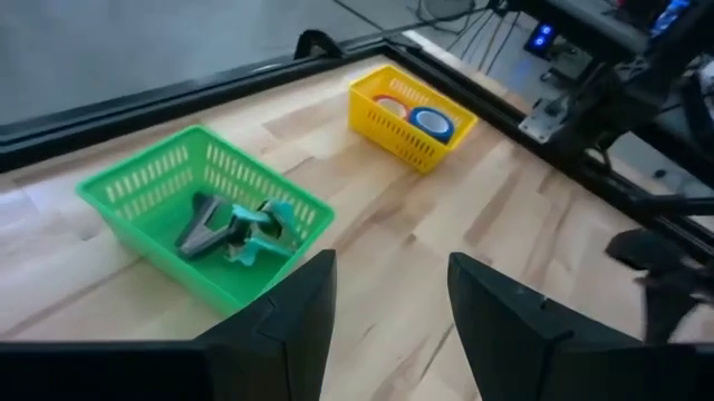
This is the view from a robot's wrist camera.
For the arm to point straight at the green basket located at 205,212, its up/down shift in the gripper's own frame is 6.9 centimeters down.
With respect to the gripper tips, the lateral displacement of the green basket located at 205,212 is 16.0 centimeters to the left.
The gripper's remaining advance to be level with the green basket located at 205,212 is 22.7 centimeters.
